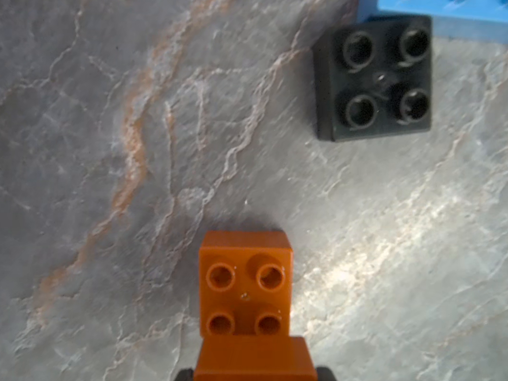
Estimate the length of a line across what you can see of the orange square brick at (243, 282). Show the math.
Physical size ≈ 3.0 cm
Edges: (200, 283), (291, 282)
Apparent size = √((291 − 200)² + (283 − 282)²) = 91 px
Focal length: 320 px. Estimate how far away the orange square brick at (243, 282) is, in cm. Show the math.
Depth = focal length × physical size ÷ apparent size = 320 × 3.0 ÷ 91 = 10.5 cm
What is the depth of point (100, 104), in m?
0.117
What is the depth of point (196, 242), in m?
0.127
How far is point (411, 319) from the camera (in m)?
0.135
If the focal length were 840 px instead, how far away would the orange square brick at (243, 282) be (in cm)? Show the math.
Depth = focal length × physical size ÷ apparent size = 840 × 3.0 ÷ 91 = 27.7 cm
